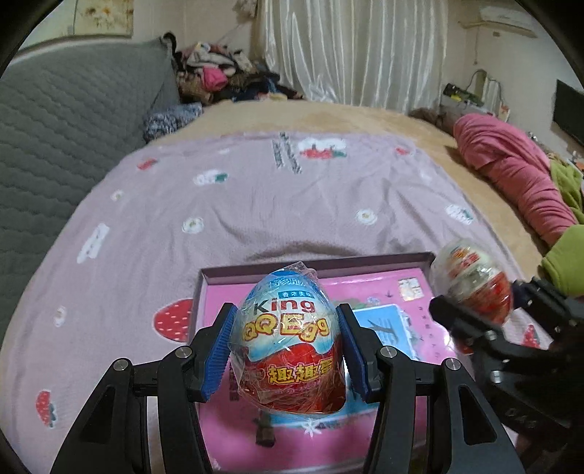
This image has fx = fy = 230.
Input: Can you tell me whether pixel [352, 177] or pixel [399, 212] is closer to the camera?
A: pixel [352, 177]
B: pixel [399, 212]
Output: B
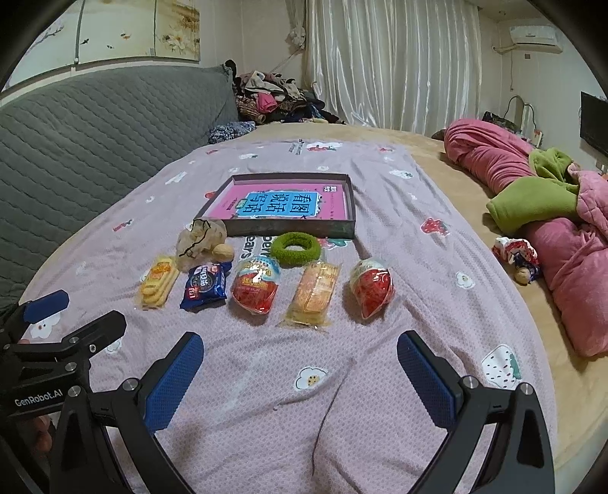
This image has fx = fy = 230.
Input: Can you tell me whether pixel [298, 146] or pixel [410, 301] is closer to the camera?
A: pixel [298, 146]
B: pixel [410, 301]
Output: B
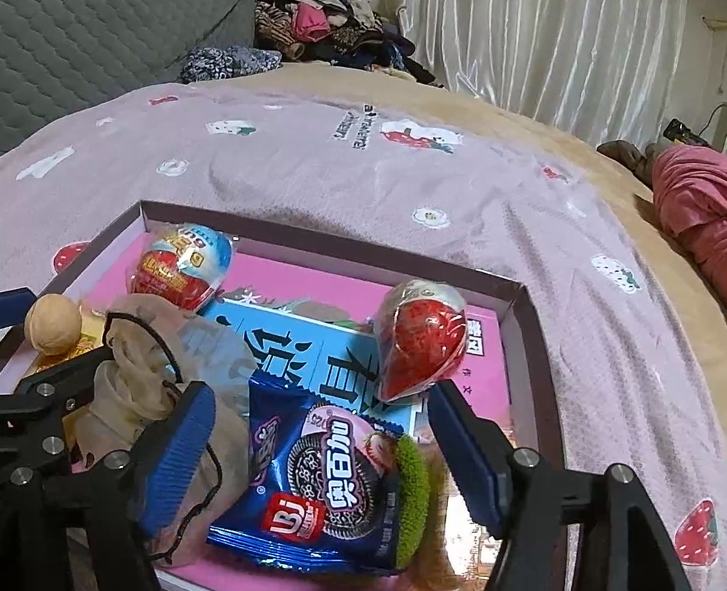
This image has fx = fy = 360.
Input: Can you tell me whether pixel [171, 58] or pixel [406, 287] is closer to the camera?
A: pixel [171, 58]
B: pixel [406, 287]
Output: B
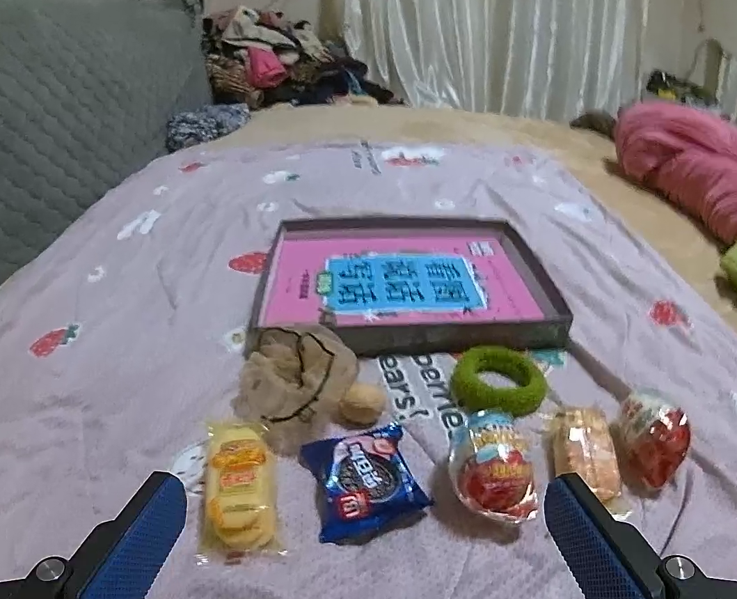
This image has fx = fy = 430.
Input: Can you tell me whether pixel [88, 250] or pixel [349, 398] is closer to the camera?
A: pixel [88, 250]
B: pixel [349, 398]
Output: B
